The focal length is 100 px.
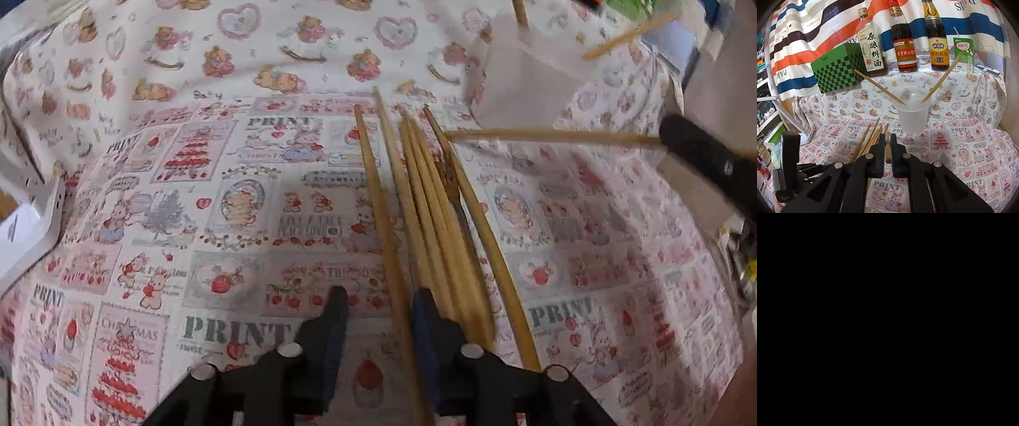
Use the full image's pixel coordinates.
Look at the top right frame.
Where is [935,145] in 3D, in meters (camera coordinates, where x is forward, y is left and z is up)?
(0.213, -0.117, -0.086)

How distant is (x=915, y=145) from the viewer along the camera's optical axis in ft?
0.756

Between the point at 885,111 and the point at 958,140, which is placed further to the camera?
the point at 885,111

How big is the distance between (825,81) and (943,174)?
37.5 cm

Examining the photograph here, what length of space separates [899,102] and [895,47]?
0.167 meters

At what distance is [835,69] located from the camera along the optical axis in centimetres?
25.7

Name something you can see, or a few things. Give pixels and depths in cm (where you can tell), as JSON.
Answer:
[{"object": "green checkered box", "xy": [835, 75], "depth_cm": 26.9}, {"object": "white cable", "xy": [979, 89]}, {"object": "single chopstick", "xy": [888, 147]}, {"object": "green drink carton", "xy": [964, 54], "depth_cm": 19.6}, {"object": "translucent plastic cup", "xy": [912, 114], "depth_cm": 21.6}]

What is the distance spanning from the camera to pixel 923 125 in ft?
0.805

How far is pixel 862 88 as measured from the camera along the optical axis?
1.001ft

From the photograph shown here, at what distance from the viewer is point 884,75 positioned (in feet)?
0.990

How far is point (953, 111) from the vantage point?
0.928 feet

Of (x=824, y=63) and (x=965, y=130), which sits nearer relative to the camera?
(x=965, y=130)

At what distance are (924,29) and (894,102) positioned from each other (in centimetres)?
24.3

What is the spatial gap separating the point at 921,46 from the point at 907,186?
366mm

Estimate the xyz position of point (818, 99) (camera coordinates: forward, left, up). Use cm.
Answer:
(37.4, 31.1, 5.2)

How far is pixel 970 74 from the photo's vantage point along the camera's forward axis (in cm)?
20.5

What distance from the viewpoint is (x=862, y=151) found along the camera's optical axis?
0.243 meters
